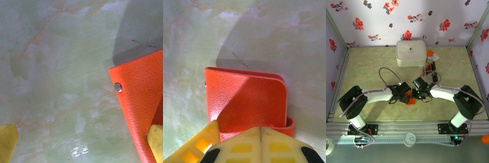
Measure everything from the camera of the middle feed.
gripper-frame in-plane TCP move to the card holder at (246,98) = left 1.0 cm, up 2.0 cm
tool tip to the card holder at (246,98) along axis = 1.4 cm
